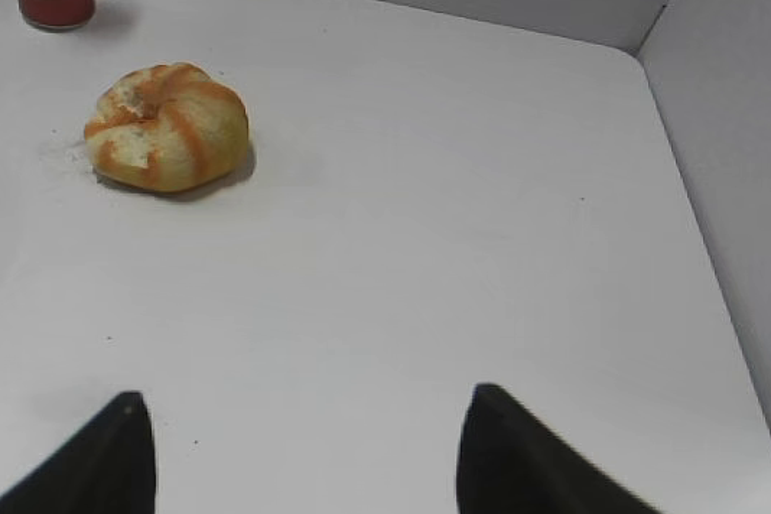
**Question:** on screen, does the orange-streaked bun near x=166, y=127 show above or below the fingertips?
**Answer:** The orange-streaked bun near x=166, y=127 appears above the fingertips in the picture.

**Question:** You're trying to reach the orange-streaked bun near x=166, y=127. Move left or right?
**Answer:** Should be left.

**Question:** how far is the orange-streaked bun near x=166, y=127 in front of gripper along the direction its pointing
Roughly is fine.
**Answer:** Approximately 33 cm.

